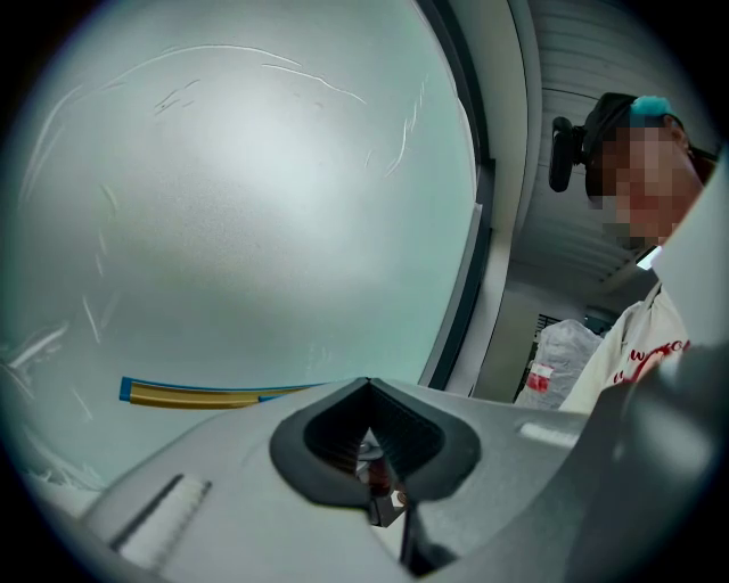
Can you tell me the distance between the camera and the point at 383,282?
0.300 m

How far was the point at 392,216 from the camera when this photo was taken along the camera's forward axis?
0.272 meters

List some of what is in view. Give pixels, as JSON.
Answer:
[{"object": "blade", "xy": [194, 394]}]

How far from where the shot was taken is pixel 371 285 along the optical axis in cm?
27.6

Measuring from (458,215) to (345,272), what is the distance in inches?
26.53

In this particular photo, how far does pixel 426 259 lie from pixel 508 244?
76.14 inches

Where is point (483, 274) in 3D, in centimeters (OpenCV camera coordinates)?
(128.3, -18.0, 166.7)

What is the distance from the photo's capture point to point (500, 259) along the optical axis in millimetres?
1614

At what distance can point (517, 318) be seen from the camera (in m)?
1.357

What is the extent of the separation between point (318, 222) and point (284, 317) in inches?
4.15

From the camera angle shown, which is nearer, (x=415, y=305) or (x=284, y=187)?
(x=284, y=187)

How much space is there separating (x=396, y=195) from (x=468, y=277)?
0.824 metres

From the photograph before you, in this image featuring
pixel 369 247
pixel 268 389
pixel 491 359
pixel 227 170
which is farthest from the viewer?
pixel 491 359

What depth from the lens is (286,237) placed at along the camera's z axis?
5.79 inches

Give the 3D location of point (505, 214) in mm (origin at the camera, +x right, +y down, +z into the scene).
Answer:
(1465, -815, 1433)

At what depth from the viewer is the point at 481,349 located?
4.863 ft

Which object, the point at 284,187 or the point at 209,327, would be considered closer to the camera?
the point at 209,327

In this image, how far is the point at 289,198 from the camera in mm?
138
